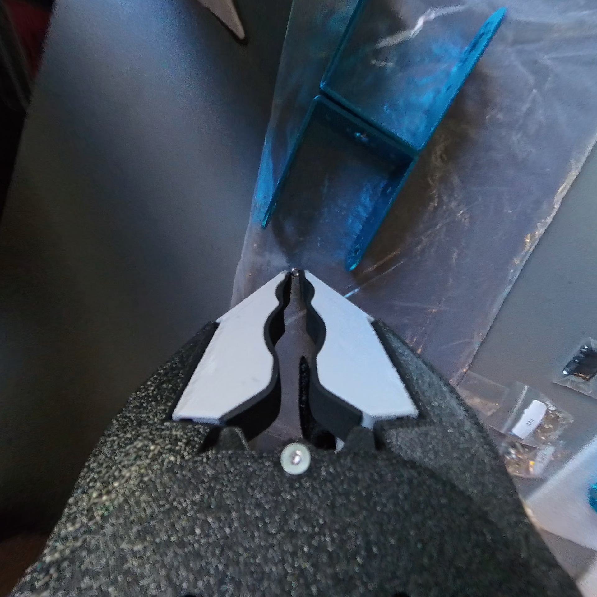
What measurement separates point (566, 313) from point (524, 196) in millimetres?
90

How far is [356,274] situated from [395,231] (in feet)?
0.114

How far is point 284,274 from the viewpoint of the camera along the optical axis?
0.127m

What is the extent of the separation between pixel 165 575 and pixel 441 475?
0.052 metres

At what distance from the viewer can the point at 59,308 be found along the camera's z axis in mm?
168

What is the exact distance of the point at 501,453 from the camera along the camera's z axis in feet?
0.677

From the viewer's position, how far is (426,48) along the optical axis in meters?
0.126

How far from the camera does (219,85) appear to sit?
5.16 inches

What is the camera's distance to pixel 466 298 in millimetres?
168

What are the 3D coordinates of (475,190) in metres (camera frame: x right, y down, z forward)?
(0.104, -0.064, 0.147)

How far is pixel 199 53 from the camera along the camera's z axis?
4.99 inches

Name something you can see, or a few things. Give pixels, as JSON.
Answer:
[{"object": "tiny silver screw", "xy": [294, 272]}]

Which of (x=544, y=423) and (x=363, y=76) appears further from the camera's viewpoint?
(x=544, y=423)

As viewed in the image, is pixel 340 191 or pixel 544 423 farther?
pixel 544 423

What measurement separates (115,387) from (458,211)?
26.3 cm

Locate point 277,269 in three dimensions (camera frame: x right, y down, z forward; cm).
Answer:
(-1.4, -1.9, 16.2)

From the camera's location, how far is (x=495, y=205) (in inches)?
5.91

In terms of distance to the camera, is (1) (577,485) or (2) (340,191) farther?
(1) (577,485)
